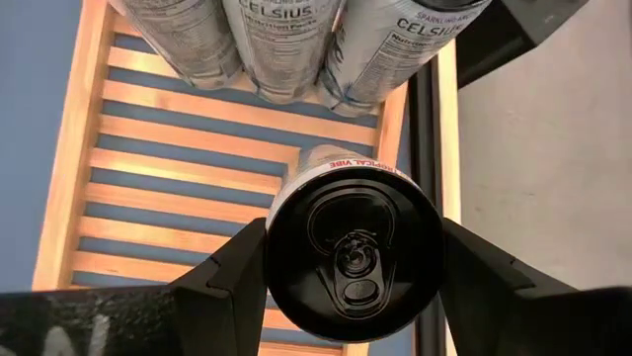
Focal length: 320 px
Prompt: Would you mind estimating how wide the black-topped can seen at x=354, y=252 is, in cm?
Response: 5.3 cm.

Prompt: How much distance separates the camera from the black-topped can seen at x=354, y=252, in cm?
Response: 9.3 cm.

